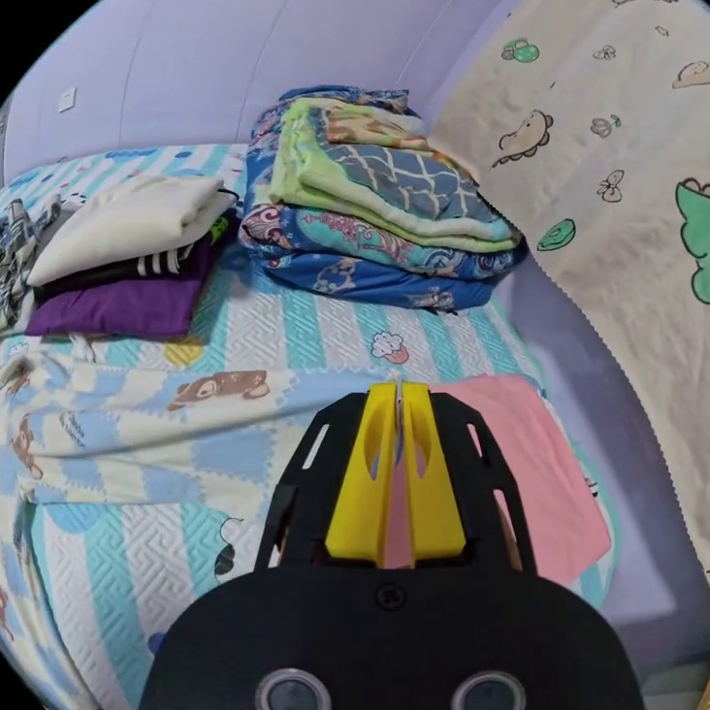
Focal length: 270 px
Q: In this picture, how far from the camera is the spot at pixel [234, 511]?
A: Around 28.0 cm
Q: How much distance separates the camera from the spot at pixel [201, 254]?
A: Around 39.3 cm
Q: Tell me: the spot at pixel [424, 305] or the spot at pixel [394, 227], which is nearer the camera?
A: The spot at pixel [394, 227]
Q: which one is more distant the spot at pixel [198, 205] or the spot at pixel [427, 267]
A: The spot at pixel [427, 267]
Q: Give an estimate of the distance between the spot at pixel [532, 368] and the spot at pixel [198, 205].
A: Around 70.1 cm
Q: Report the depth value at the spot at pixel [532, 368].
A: Around 53.6 cm
